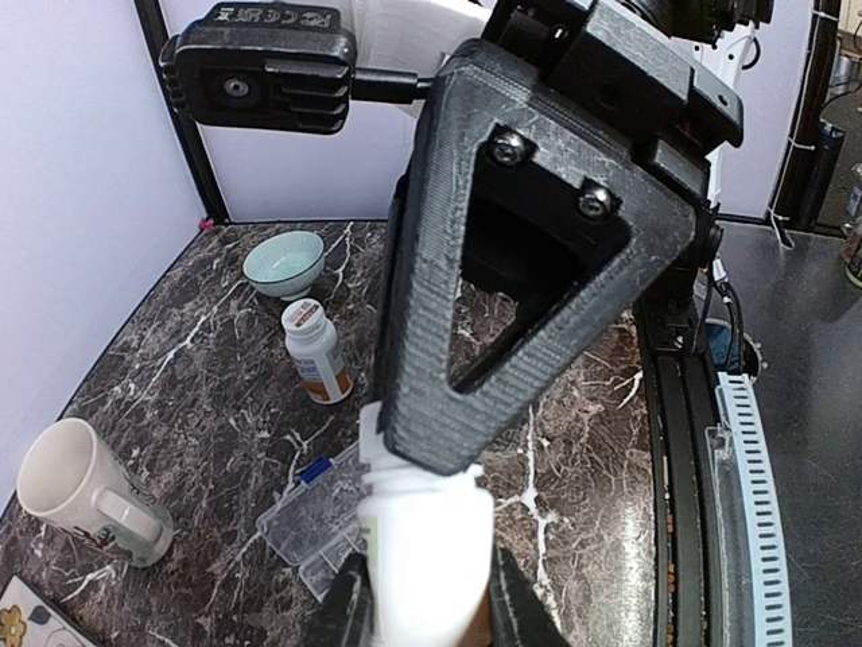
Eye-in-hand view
**Question:** Suppose the planner flips the frame vertically. Which side, right or left, holds the bowl at (x=271, y=268)?
**Answer:** left

**Question:** With the camera held level facing north, which way from centre lies the bowl at (x=271, y=268), west or east?
**Answer:** west

